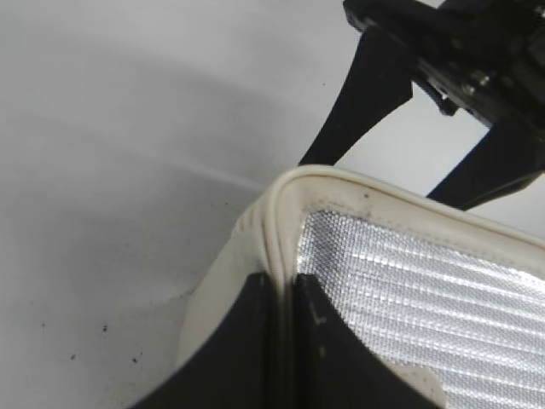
Relative to the camera, the point at (286, 136) sits at a depth of 0.286 m.
Measured from the camera, the point at (125, 396) is 0.217 m away.
As far as I can tell, the point at (287, 100) is 0.296 m from the camera.
